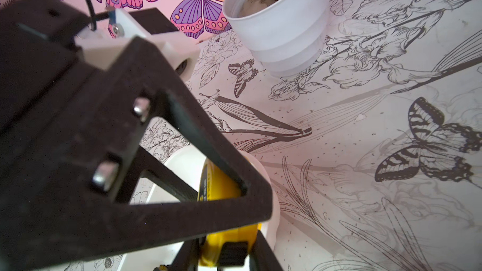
TCP delta to the white plant pot at pixel column 280, row 31: Right by 6.2 cm / up by 10.0 cm / forward by 17.1 cm
